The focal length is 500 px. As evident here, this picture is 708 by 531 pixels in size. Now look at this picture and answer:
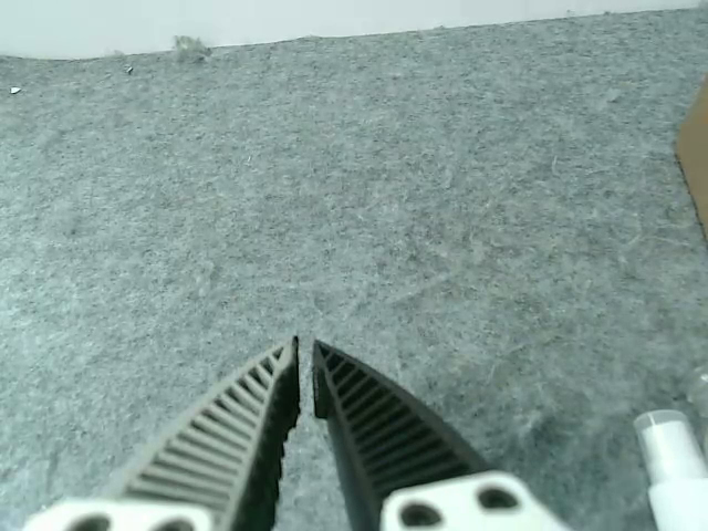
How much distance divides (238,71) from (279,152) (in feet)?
0.364

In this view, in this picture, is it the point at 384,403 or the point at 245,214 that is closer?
the point at 384,403

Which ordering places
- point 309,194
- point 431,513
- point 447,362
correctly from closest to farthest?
point 431,513 → point 447,362 → point 309,194

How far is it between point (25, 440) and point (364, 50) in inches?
13.31

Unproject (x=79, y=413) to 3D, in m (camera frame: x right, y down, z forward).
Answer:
(-0.121, 0.063, 0.221)

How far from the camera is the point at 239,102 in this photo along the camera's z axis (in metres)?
0.362

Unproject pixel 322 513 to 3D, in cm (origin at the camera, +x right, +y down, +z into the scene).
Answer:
(-1.1, 8.7, 17.8)

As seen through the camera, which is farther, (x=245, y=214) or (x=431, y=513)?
(x=245, y=214)

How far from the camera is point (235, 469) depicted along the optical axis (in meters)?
0.082

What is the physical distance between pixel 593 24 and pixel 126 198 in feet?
1.150

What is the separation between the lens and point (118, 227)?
0.289m

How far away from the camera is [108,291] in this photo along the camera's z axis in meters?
0.260

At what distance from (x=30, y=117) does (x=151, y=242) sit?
0.198 meters

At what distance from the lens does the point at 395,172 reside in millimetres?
296

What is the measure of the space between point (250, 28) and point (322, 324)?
316mm

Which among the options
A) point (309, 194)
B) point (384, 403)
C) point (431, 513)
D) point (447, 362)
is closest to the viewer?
point (431, 513)

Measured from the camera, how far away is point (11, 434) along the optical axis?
21.3cm

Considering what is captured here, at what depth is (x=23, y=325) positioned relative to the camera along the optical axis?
25.5 cm

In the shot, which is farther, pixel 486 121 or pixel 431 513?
pixel 486 121

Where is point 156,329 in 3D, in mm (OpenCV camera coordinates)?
(-95, 29, 242)

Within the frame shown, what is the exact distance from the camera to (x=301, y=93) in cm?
36.5

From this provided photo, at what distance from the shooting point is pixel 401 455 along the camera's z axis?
0.087 m

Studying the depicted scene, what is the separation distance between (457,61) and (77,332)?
11.89 inches
